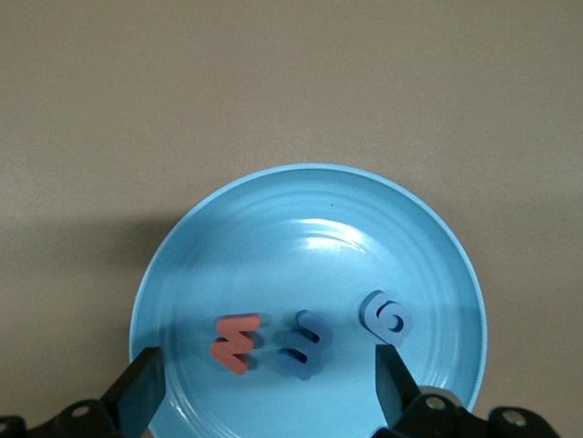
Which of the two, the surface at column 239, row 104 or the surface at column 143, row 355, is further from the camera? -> The surface at column 239, row 104.
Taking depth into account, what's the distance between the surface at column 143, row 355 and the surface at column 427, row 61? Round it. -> 22 cm.
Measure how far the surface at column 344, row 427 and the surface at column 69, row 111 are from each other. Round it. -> 25 cm.
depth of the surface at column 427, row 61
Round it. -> 22 cm.
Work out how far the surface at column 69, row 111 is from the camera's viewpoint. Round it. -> 21 cm.
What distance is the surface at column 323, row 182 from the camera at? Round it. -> 20 cm.
